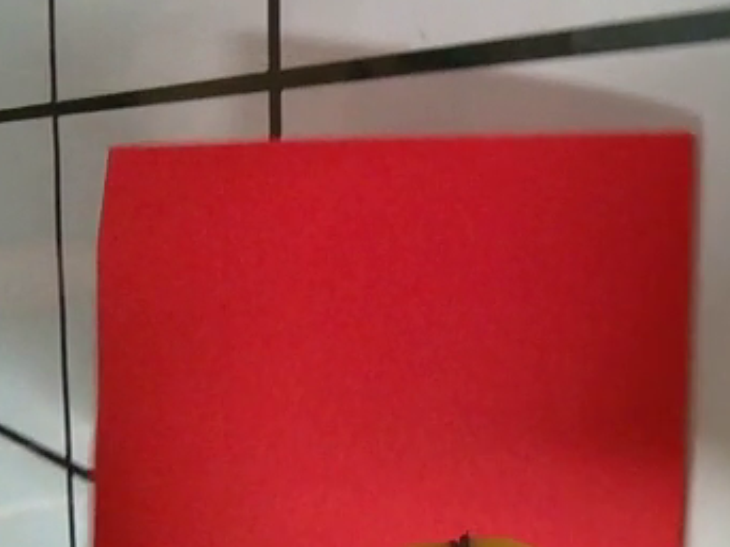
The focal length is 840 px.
What distance separates the red paper seen at [392, 356] from the camera? No need to be exact.
Approximately 13cm.
Judging by depth only, is point [15, 352] nearer to the viewer than point [565, 339]? (Y/N)
N
What's the z-distance of point [552, 79] from the camera? No need to be exact.
Its depth is about 12cm.
Tell me how far into the scene point [560, 81] sits, measured from the camera. No need to be exact.
Around 12cm.
What is the depth value of point [601, 196]? No need to be exact.
That's 11cm.
